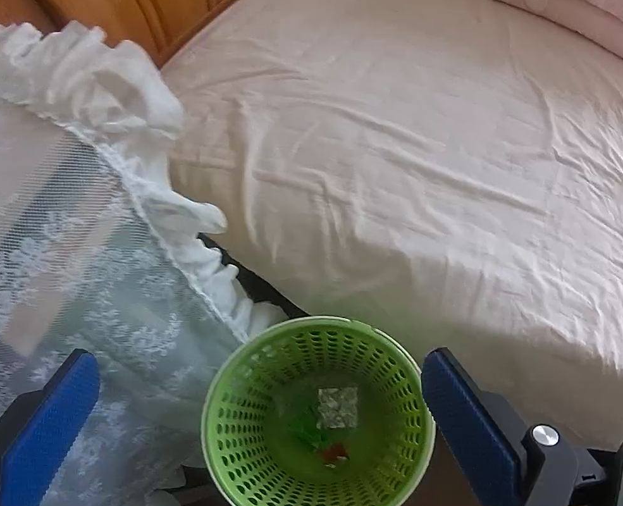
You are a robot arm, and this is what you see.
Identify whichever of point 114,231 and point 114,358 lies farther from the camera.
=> Point 114,358
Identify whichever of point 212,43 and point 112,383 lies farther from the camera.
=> Point 212,43
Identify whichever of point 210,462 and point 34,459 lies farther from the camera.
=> Point 210,462
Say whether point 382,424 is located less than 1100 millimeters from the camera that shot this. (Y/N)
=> Y
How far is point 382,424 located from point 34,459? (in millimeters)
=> Approx. 596 millimeters
